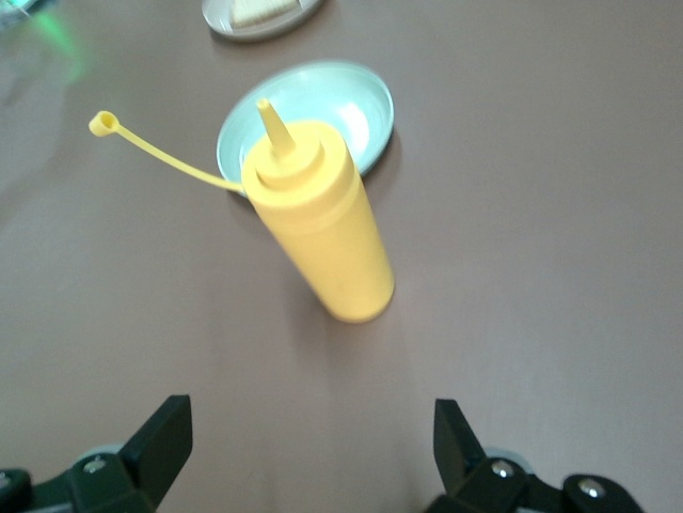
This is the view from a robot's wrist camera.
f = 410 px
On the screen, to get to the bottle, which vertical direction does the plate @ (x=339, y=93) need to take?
down
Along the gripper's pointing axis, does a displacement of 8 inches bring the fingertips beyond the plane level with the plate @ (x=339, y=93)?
nope
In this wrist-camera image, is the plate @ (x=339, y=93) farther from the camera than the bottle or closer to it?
farther
